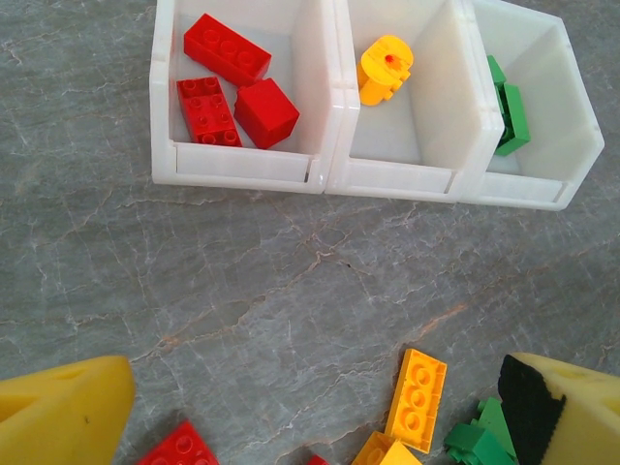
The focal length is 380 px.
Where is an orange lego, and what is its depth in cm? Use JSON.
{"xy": [412, 418], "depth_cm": 26.8}
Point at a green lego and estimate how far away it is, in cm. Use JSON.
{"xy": [472, 445], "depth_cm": 25.9}
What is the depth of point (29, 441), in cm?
6.5
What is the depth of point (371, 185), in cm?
28.8
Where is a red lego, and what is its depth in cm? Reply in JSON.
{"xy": [211, 44], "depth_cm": 30.0}
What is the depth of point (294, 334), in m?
0.274
